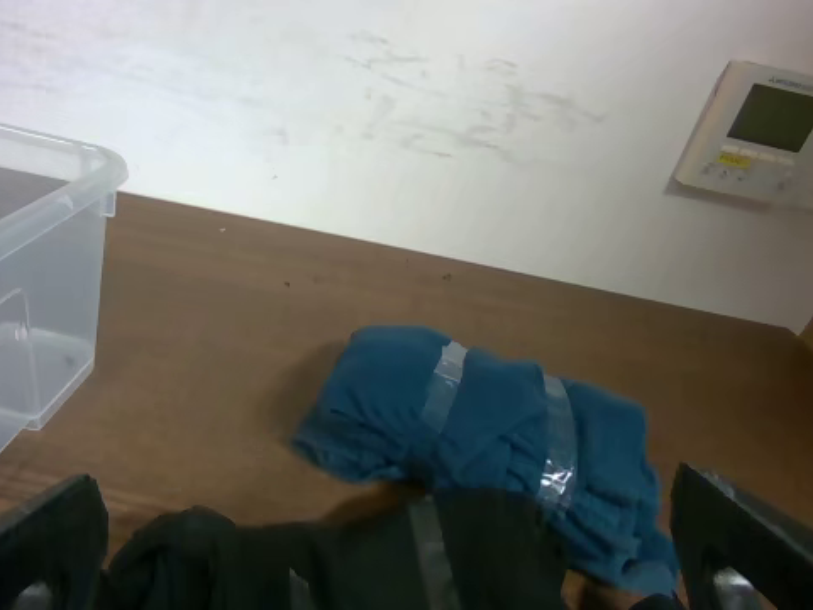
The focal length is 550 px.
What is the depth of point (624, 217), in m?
0.60
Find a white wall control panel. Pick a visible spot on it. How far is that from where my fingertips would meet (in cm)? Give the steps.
Where the fingertips would meet: at (364, 504), depth ≈ 9.5 cm
White wall control panel: at (774, 138), depth ≈ 54.3 cm
Ahead = object depth − fingertip depth = 54.3 − 9.5 = 44.8 cm
Right of the fingertips ≈ 40.9 cm
Down from the fingertips ≈ -19.9 cm
Total distance = √(ahead² + right² + down²) = √(44.8² + 40.9² + (-19.9)²) = 63.8 cm
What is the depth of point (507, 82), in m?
0.54
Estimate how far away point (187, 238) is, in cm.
54.3
